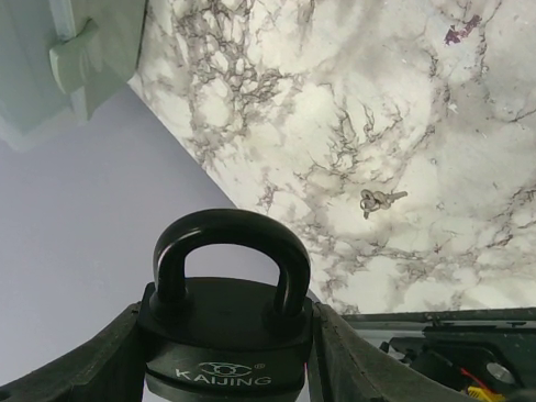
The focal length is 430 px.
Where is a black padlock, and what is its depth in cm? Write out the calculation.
Location: (226, 339)
Edges: (141, 311), (311, 311)
Size in pixels = 311 - 141 = 170 px
True size ≈ 5.2 cm
Depth = focal length * true size / size in pixels = 430 * 5.2 / 170 = 13.2 cm
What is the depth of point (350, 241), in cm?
51.4
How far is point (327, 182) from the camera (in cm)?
46.1
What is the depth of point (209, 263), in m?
0.767
